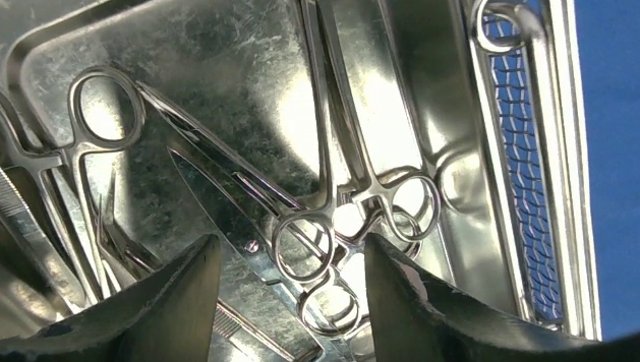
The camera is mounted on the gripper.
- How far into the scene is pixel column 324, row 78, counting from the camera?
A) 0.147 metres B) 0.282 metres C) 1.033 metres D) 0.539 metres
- A
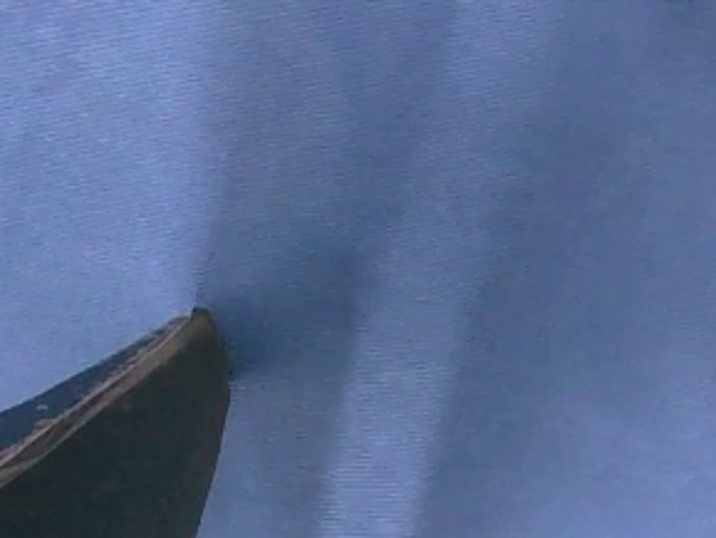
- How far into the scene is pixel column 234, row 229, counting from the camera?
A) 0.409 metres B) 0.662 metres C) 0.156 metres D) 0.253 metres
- C
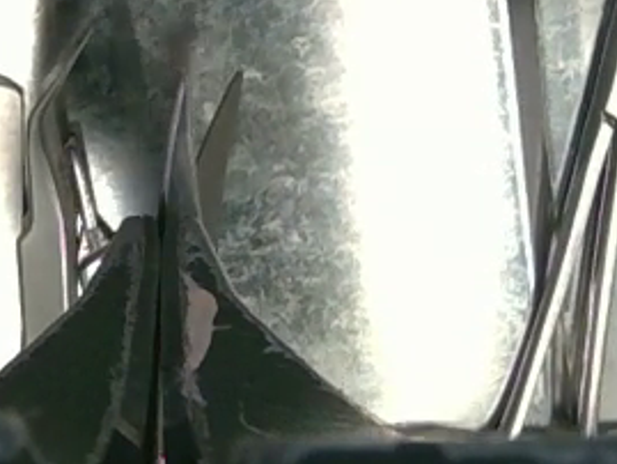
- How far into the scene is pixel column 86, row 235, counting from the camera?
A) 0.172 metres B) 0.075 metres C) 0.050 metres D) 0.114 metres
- A
